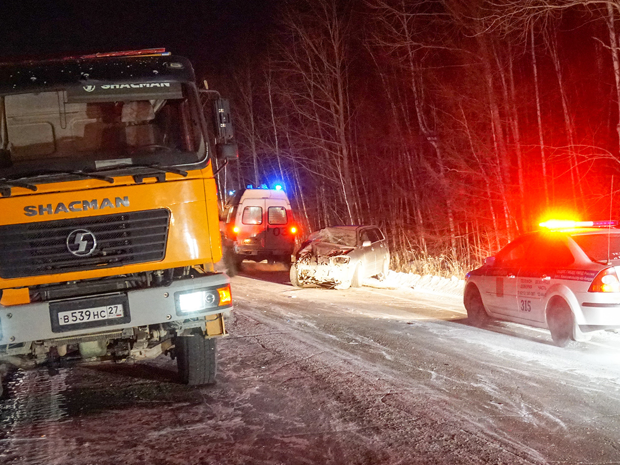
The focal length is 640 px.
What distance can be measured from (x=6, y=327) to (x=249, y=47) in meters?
33.4

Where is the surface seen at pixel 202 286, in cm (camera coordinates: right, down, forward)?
(-99, 50, 594)

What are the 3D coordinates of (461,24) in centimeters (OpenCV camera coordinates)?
(395, -541, 1634)

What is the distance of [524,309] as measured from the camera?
849 centimetres

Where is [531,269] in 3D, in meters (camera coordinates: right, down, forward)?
(2.99, 0.50, 8.39)

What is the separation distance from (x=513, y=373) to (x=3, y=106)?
581 cm

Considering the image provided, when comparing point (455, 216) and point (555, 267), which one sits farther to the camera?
point (455, 216)

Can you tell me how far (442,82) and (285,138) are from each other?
1574 cm

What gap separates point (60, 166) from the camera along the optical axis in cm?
600

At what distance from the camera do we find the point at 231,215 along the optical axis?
20002mm

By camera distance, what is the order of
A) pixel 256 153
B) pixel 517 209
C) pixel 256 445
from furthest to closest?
pixel 256 153, pixel 517 209, pixel 256 445

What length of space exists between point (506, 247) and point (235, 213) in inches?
465

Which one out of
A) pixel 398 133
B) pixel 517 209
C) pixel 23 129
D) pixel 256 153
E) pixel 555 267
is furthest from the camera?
pixel 256 153

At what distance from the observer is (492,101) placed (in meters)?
17.0

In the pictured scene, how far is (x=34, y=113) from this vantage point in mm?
6360

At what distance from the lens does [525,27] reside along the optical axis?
503 inches

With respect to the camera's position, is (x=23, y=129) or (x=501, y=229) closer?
(x=23, y=129)

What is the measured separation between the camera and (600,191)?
55.7 feet

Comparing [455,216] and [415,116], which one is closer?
[455,216]

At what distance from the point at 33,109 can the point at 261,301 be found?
7.58 m

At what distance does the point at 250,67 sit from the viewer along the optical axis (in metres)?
37.4

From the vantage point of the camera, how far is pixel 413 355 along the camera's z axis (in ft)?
25.4

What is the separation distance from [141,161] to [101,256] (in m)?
0.96
